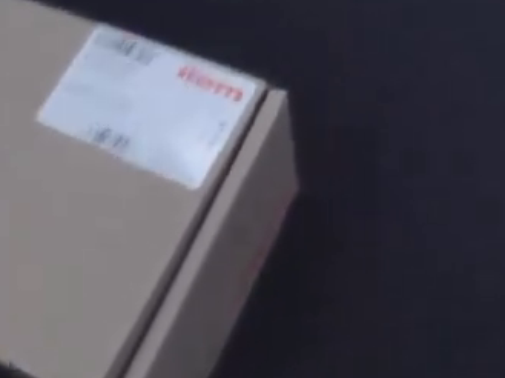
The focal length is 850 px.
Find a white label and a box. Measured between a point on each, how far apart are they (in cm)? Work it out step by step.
White label: at (154, 105), depth ≈ 30.4 cm
Box: at (99, 179), depth ≈ 29.6 cm
Gap in the image plane ≈ 3.2 cm
Depth gap = 30.4 − 29.6 = 0.8 cm
Distance = √(gap in the image plane² + depth gap²) = √(3.2² + 0.8²) = 3.3 cm
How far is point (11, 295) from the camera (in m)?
0.28
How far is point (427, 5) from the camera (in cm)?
41.5
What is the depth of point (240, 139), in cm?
29.7
